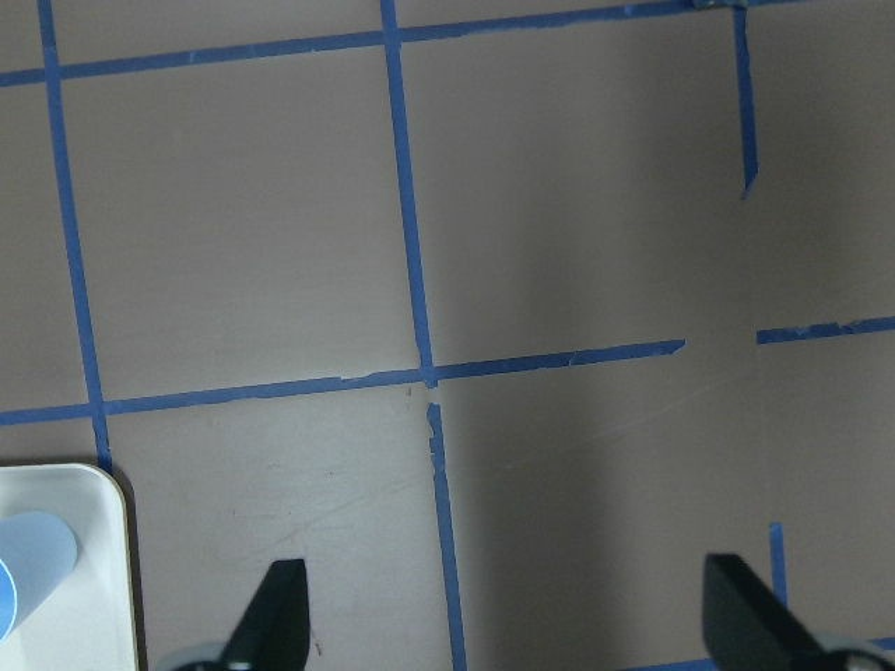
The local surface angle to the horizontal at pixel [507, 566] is 0°.
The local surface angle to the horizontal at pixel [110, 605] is 0°.
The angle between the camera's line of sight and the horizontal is 87°.
